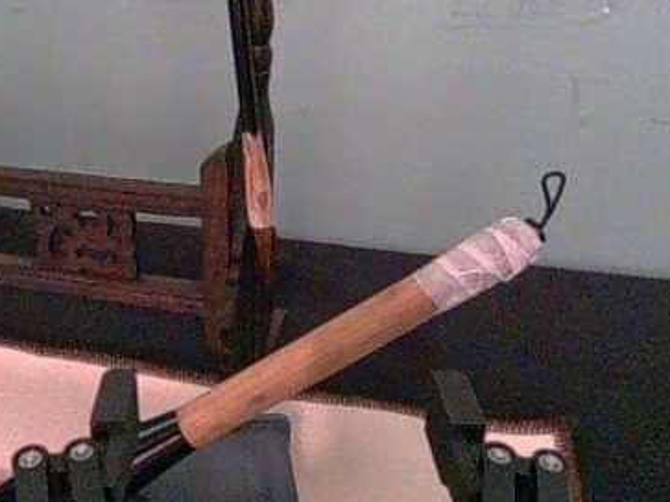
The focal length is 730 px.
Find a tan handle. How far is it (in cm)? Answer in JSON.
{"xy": [506, 246], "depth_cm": 19.6}
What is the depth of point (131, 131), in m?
0.480
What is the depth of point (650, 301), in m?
0.389
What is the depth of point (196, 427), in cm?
21.3
